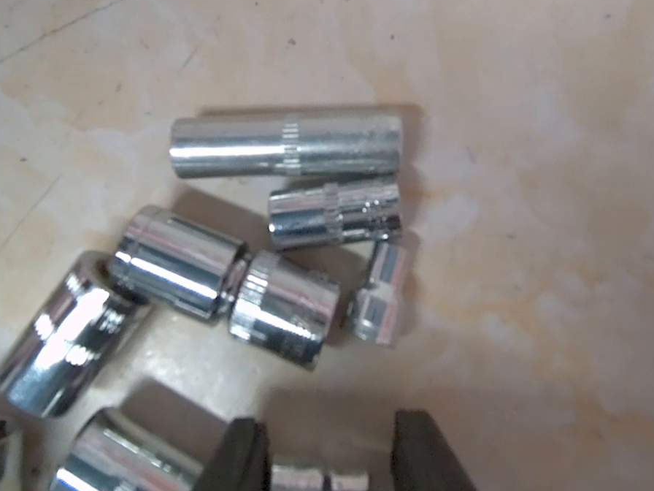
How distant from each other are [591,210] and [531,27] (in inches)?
1.49

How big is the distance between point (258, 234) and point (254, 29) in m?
0.042

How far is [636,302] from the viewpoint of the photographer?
0.334 ft

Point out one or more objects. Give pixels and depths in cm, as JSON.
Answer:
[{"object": "small socket", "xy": [321, 489], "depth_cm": 10.4}, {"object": "counter", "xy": [644, 84], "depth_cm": 9.9}]

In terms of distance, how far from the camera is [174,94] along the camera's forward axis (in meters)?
0.106

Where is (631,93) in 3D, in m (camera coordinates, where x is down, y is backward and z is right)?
(-0.030, -0.099, 0.063)

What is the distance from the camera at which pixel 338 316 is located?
4.18 inches

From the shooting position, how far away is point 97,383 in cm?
11.0

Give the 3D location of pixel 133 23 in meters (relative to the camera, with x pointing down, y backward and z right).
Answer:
(-0.047, -0.106, -0.044)

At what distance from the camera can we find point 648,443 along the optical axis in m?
0.103

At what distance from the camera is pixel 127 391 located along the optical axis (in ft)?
0.361

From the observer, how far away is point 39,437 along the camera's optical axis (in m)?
0.111

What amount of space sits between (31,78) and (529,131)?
111 millimetres

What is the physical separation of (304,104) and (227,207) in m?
0.027

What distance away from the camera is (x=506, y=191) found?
102 mm
